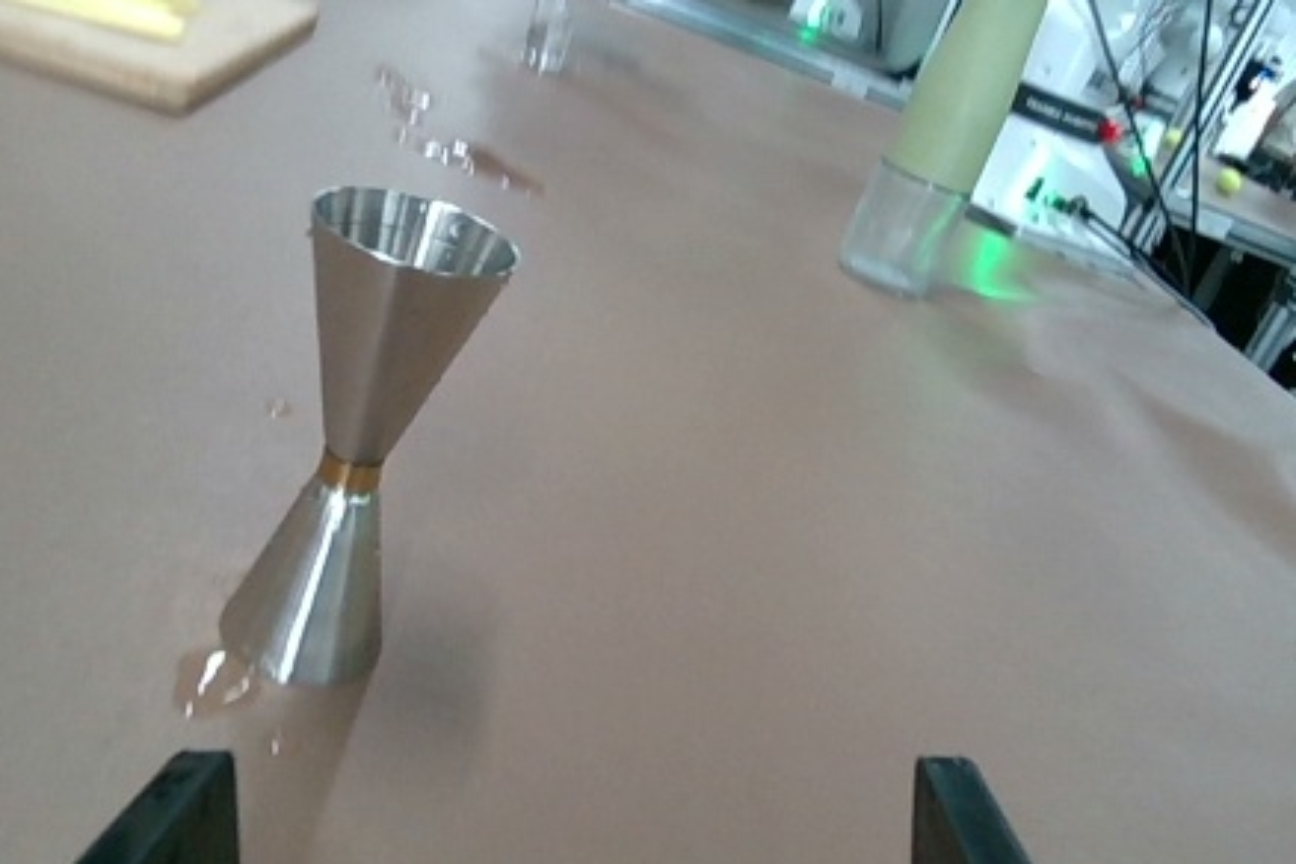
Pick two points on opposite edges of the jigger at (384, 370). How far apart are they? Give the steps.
Physical size ≈ 12.2 cm
Endpoints: (314, 681), (423, 199)
Apparent size = sqrt((423 - 314)^2 + (681 - 199)^2) = 494 px
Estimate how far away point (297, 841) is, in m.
0.239
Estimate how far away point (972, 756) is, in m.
0.352
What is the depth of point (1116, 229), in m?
1.260
